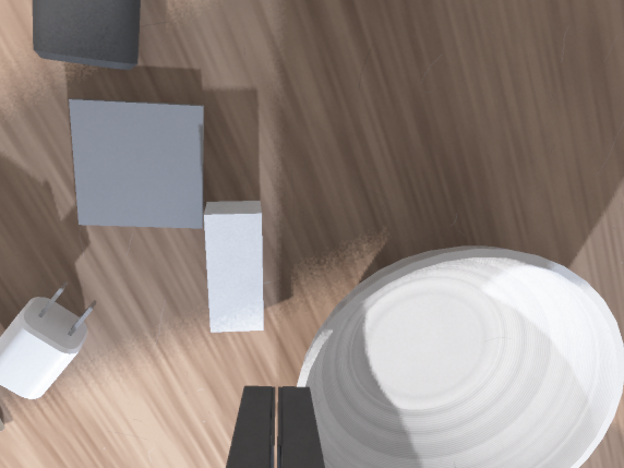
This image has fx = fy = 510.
the bowl at [465, 382] minus pixel [299, 38] depth - 55 millimeters
camera range to the block at [235, 265] - 186 millimeters
the charger at [36, 346] range from camera - 179 millimeters
farthest of the tile at [138, 163] and pixel [535, 447] - Pixel [535, 447]
viewer distance to pixel [167, 56] - 173 millimeters
pixel [122, 354] z distance from camera - 211 millimeters
depth at pixel [534, 274] - 191 millimeters
pixel [338, 447] distance to camera - 210 millimeters
